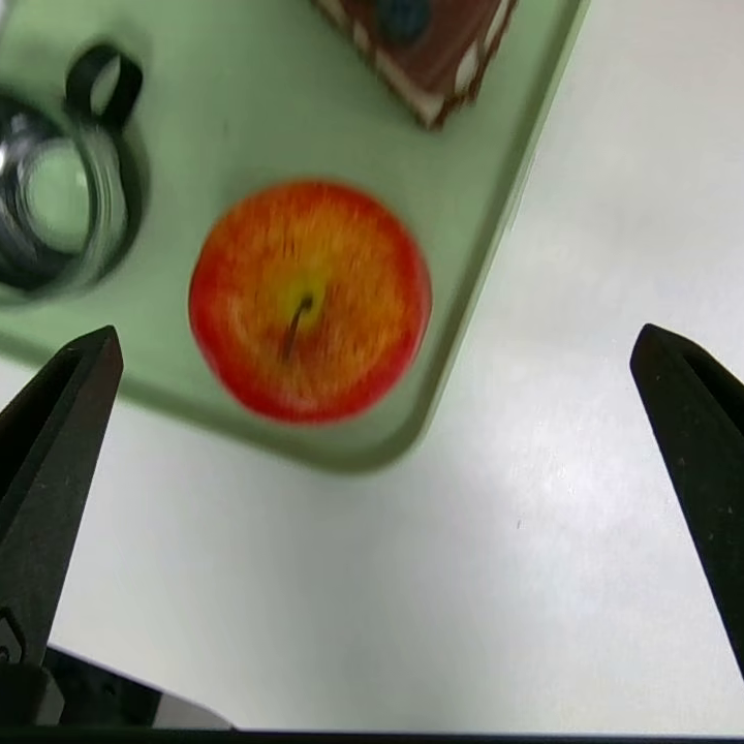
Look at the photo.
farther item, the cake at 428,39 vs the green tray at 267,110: the green tray
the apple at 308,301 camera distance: 7.6 in
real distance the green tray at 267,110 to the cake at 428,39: 3.0 in
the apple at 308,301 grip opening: 2.8 in
